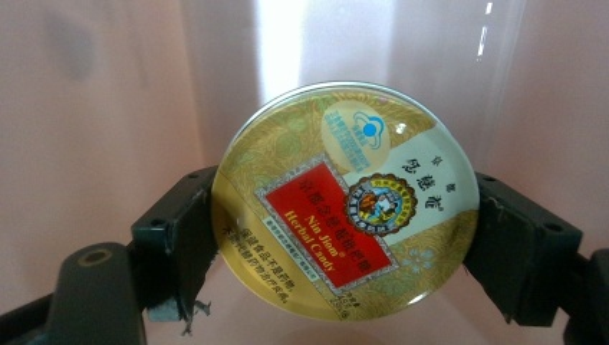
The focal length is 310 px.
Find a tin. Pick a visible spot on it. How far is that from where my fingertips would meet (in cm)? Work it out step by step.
Where the fingertips would meet: pixel (328, 190), depth ≈ 11.2 cm
Tin: pixel (345, 190), depth ≈ 7.7 cm
Ahead = object depth - fingertip depth = 7.7 - 11.2 = -3.5 cm
Right of the fingertips ≈ 0.1 cm
Down from the fingertips ≈ -0.2 cm
Total distance = √(ahead² + right² + down²) = √((-3.5)² + 0.1² + (-0.2)²) = 3.5 cm
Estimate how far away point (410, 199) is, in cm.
7.8
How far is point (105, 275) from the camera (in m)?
0.06
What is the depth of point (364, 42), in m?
0.14
